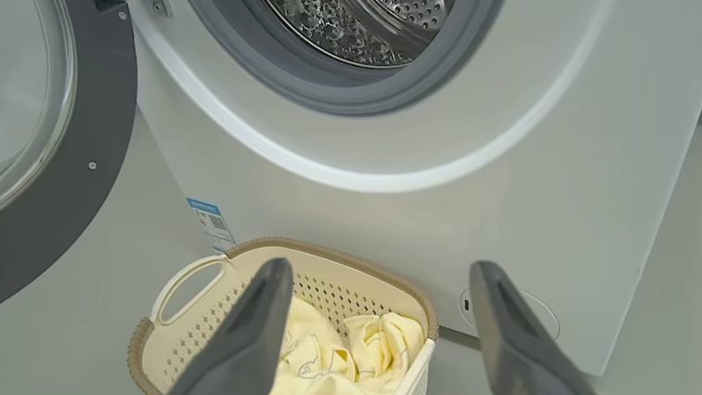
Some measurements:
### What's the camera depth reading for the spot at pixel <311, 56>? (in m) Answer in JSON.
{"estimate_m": 0.472}

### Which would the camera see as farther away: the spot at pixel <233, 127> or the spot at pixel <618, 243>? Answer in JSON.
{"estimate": "spot at pixel <233, 127>"}

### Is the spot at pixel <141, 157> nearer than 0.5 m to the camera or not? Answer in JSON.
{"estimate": false}

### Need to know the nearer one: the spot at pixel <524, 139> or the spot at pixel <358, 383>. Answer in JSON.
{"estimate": "spot at pixel <524, 139>"}

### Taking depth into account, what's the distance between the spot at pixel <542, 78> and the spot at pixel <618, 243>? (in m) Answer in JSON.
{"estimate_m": 0.143}

